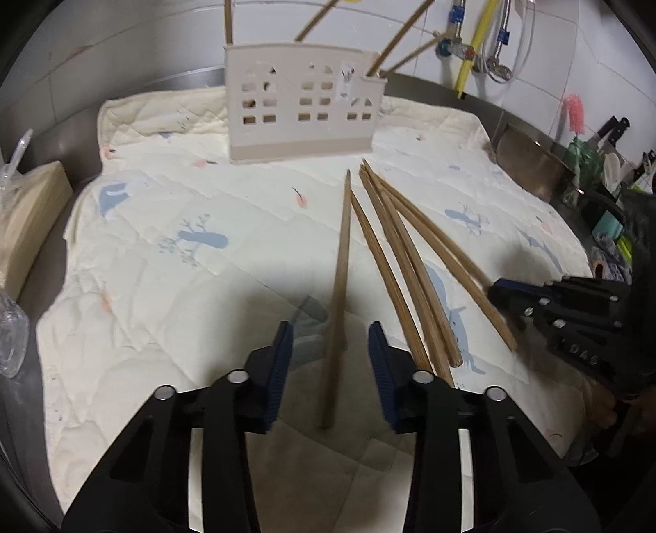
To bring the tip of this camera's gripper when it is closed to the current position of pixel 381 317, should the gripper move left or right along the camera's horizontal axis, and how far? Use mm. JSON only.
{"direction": "right", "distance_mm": 32}

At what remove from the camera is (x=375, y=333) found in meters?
0.105

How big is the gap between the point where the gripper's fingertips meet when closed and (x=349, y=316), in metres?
0.026

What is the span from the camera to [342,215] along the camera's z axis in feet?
0.712

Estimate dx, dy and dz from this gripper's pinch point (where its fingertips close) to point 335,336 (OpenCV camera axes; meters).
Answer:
(0.003, 0.007, 0.013)

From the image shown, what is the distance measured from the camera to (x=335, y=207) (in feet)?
0.745

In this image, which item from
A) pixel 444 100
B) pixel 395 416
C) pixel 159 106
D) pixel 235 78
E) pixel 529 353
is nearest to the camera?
pixel 395 416

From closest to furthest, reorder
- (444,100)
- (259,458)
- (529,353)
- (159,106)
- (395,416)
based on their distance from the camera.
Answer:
(395,416), (259,458), (529,353), (159,106), (444,100)

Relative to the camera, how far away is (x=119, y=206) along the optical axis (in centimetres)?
19.3

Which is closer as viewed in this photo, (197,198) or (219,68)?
(197,198)

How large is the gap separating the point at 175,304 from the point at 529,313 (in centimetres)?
23.9

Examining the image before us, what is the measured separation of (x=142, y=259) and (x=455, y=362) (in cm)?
23.4

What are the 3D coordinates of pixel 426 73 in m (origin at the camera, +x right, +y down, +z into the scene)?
(0.191, -0.383, 0.370)

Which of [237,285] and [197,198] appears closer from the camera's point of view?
[237,285]

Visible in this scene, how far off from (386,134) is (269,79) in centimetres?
24.0

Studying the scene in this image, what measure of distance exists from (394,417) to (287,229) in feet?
0.532

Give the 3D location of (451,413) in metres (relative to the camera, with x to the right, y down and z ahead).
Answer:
(0.035, 0.043, 0.058)

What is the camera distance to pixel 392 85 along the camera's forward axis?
356 millimetres

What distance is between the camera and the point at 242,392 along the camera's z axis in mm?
70

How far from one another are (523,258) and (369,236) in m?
0.178

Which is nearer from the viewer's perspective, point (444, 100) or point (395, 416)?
point (395, 416)

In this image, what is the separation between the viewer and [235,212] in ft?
0.675

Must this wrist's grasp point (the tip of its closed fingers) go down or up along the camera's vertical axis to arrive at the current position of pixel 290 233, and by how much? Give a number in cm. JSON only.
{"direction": "up", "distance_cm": 6.0}

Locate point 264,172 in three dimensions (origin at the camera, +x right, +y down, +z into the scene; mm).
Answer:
(-72, -100, 256)

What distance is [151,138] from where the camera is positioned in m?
0.257

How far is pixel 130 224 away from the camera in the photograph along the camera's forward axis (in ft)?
0.591

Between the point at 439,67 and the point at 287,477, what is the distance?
2.045ft
